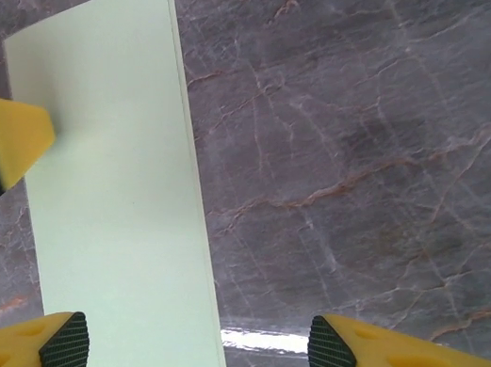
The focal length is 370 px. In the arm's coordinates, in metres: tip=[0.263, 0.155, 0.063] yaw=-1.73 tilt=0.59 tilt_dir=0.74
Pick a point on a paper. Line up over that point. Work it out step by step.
Paper: pixel (114, 194)
Spot straight below the gripper: (260, 273)
Offset right in the picture ≈ -0.067 m
Offset up in the picture ≈ 0.027 m
Picture right, in the arm's axes = (cos(yaw), sin(yaw)) = (cos(-1.73), sin(-1.73)) = (-0.159, -0.987)
Picture up, in the arm's axes = (-sin(yaw), cos(yaw)) = (0.987, -0.159)
Move = offset right * picture right + offset up * picture up = -0.067 * (-0.159, -0.987) + 0.027 * (0.987, -0.159) = (0.037, 0.062) m
Target = tip + move = (0.263, 0.155) + (0.037, 0.062) = (0.300, 0.217) m
Distance to move = sqrt(0.037^2 + 0.062^2) = 0.072 m
Lined up before the move (within 0.02 m)? 0.072 >= 0.02, so no
